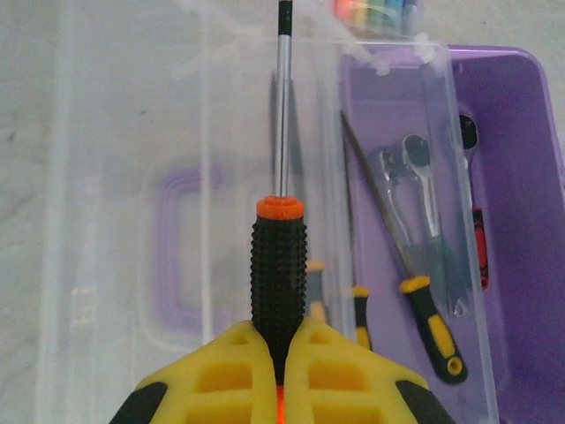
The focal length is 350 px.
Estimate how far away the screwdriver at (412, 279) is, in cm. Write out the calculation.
True size ≈ 16.8 cm
Edges: (344, 114), (456, 383)
Size in the image = √((456 − 344)² + (383 − 114)²) = 291 px
Depth = focal length × true size ÷ size in the image = 350 × 16.8 ÷ 291 = 20.2 cm
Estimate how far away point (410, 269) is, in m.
0.205
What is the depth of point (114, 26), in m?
0.291
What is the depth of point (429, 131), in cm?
30.3
